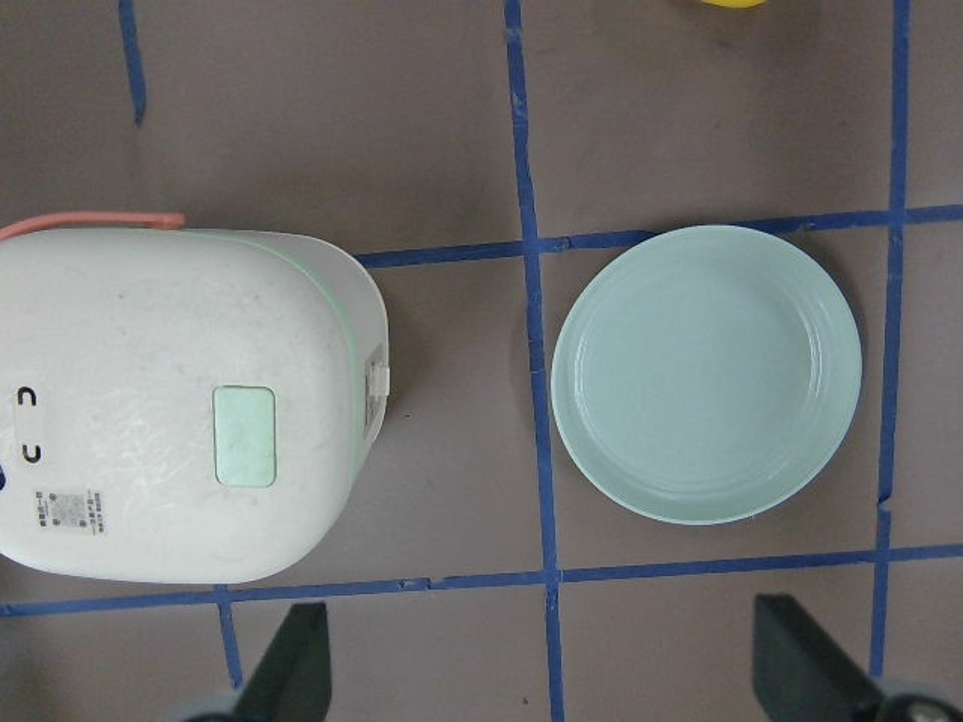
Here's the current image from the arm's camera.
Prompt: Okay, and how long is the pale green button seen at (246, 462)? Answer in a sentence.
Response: Based on the photo, the length of the pale green button seen at (246, 462) is estimated at 4.4 cm.

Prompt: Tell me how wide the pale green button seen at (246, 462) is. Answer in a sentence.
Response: A grasp on the pale green button seen at (246, 462) requires a jaw opening of about 2.5 cm.

